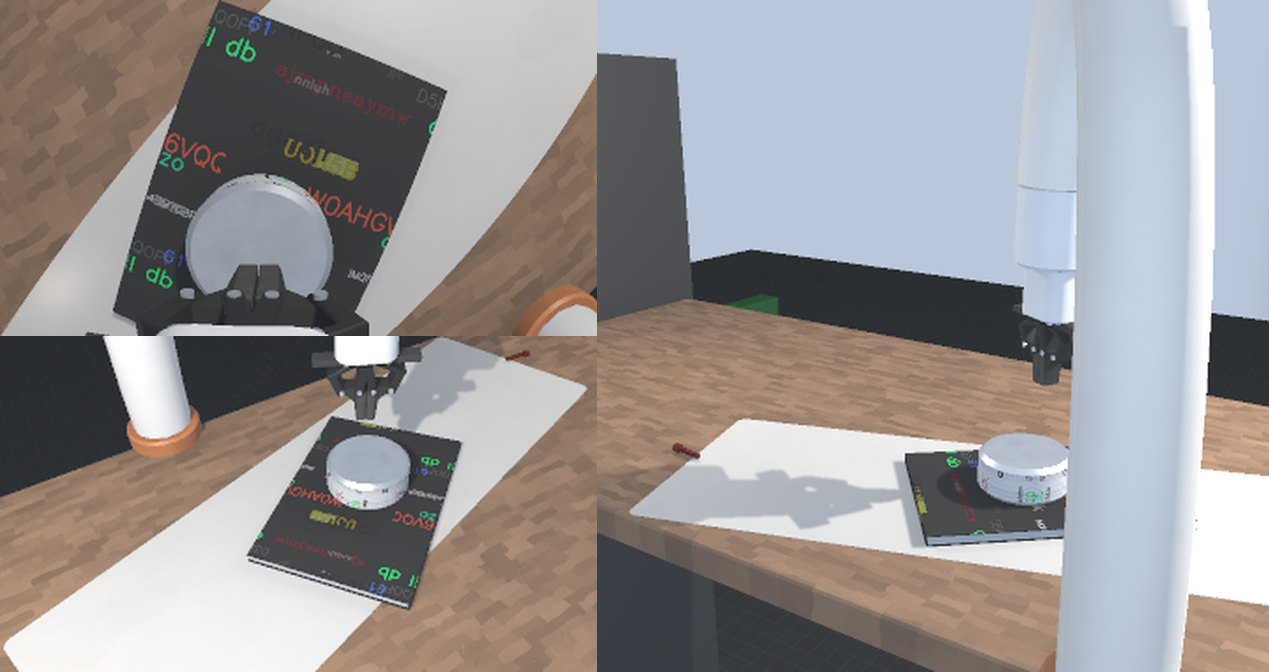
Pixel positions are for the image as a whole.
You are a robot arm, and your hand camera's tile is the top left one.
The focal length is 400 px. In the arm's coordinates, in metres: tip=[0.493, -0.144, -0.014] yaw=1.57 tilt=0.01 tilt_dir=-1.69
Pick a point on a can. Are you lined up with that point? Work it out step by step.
Can: pixel (260, 234)
Where the gripper would land: (267, 234)
Error right in the image ≈ -0.004 m
Error up in the image ≈ 0.000 m
Image right, in the arm's axes = (cos(yaw), sin(yaw)) = (cos(1.57), sin(1.57)) = (0.001, 1.000)
Image up, in the arm's axes = (-sin(yaw), cos(yaw)) = (-1.000, 0.001)
Move = error right × image right + error up × image up = -0.004 × (0.001, 1.000) + 0.000 × (-1.000, 0.001) = (0.000, -0.004) m
New position = tip + move = (0.493, -0.144) + (0.000, -0.004) = (0.493, -0.148) m
Length of the move = √(0.000² + (-0.004)²) = 0.004 m
Lined up (within 0.02 m)? 0.004 < 0.02, so yes
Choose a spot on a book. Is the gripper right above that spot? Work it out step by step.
Book: pixel (292, 133)
Where the gripper would land: (267, 234)
Error right in the image ≈ 0.014 m
Error up in the image ≈ 0.054 m
Image right, in the arm's axes = (cos(yaw), sin(yaw)) = (cos(1.57), sin(1.57)) = (0.001, 1.000)
Image up, in the arm's axes = (-sin(yaw), cos(yaw)) = (-1.000, 0.001)
Move = error right × image right + error up × image up = 0.014 × (0.001, 1.000) + 0.054 × (-1.000, 0.001) = (-0.054, 0.014) m
New position = tip + move = (0.493, -0.144) + (-0.054, 0.014) = (0.439, -0.130) m
Length of the move = √((-0.054)² + 0.014²) = 0.056 m
Lined up (within 0.02 m)? 0.056 ≥ 0.02, so no
